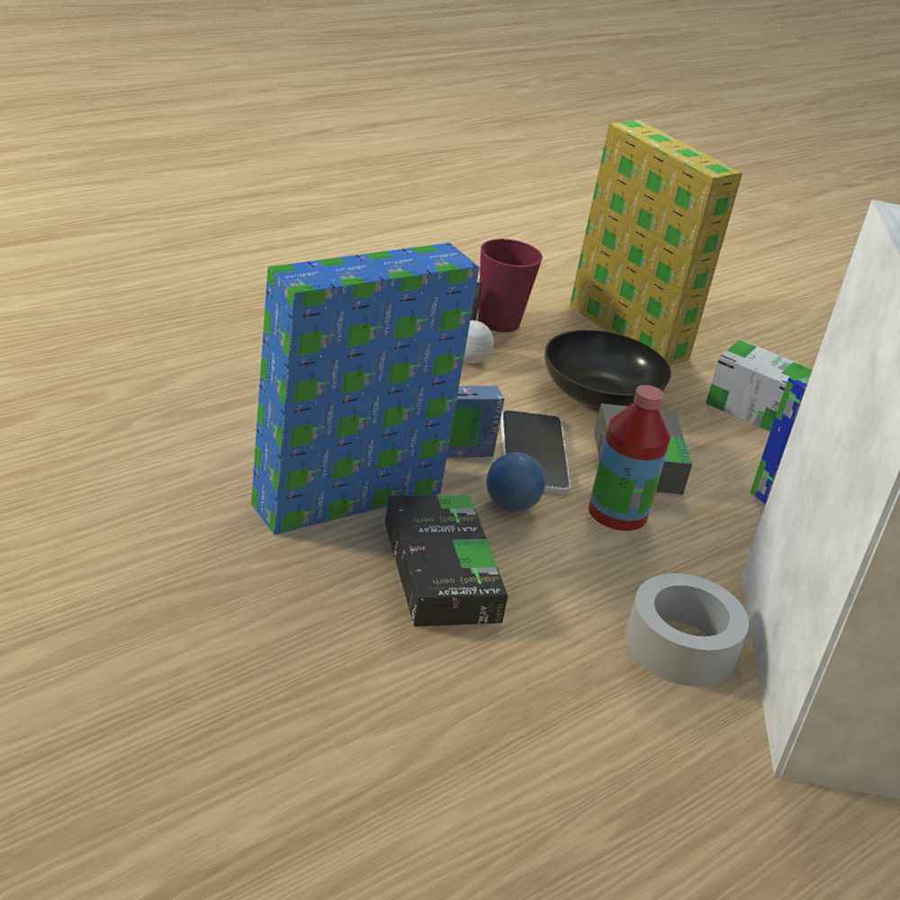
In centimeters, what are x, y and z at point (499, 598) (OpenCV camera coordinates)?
(4.8, 14.7, 125.9)

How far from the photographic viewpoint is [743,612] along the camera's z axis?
1272mm

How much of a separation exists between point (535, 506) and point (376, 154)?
104.4 cm

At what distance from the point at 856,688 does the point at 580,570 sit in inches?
13.98

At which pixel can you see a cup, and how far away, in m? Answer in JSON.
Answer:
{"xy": [506, 282], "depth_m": 1.738}

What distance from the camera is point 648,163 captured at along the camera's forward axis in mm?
1697

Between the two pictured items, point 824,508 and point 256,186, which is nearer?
point 824,508

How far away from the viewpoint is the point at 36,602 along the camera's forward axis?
1209 millimetres

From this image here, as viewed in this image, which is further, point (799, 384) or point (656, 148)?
point (656, 148)

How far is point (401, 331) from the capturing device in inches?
50.54

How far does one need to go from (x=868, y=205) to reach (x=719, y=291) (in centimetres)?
59.6

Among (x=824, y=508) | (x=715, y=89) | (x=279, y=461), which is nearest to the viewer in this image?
(x=824, y=508)

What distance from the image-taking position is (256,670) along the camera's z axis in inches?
46.29

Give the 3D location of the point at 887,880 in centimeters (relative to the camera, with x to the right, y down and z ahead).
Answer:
(36.9, 36.3, 107.8)

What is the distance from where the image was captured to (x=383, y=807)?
3.495ft

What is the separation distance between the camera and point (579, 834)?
1.071 m

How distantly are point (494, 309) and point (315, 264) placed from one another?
56.1 centimetres

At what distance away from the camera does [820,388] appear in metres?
1.222
